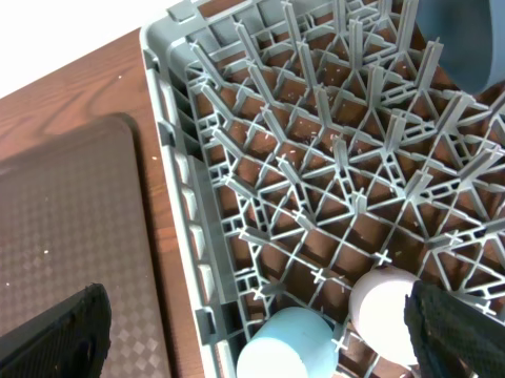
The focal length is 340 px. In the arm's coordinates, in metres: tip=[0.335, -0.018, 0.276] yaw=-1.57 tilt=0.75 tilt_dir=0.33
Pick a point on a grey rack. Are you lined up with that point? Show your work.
Grey rack: pixel (346, 169)
Going straight down, the gripper lands at: (331, 290)
Error right in the picture ≈ 0.024 m
Error up in the picture ≈ 0.125 m
Picture right, in the arm's axes = (cos(yaw), sin(yaw)) = (cos(-1.57), sin(-1.57)) = (0.001, -1.000)
Picture up, in the arm's axes = (-sin(yaw), cos(yaw)) = (1.000, 0.001)
Move = error right × picture right + error up × picture up = 0.024 × (0.001, -1.000) + 0.125 × (1.000, 0.001) = (0.125, -0.024) m
Target = tip + move = (0.335, -0.018) + (0.125, -0.024) = (0.460, -0.042) m
Length of the move = √(0.125² + (-0.024)²) = 0.127 m
Lined up (within 0.02 m)? 0.127 ≥ 0.02, so no
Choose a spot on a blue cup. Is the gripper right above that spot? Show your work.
Blue cup: pixel (290, 352)
Going straight down, the gripper lands at: (331, 290)
Error right in the picture ≈ -0.025 m
Error up in the picture ≈ -0.044 m
Picture right, in the arm's axes = (cos(yaw), sin(yaw)) = (cos(-1.57), sin(-1.57)) = (0.001, -1.000)
Picture up, in the arm's axes = (-sin(yaw), cos(yaw)) = (1.000, 0.001)
Move = error right × picture right + error up × picture up = -0.025 × (0.001, -1.000) + (-0.044) × (1.000, 0.001) = (-0.044, 0.025) m
Target = tip + move = (0.335, -0.018) + (-0.044, 0.025) = (0.291, 0.007) m
Length of the move = √((-0.044)² + 0.025²) = 0.051 m
Lined up (within 0.02 m)? 0.051 ≥ 0.02, so no
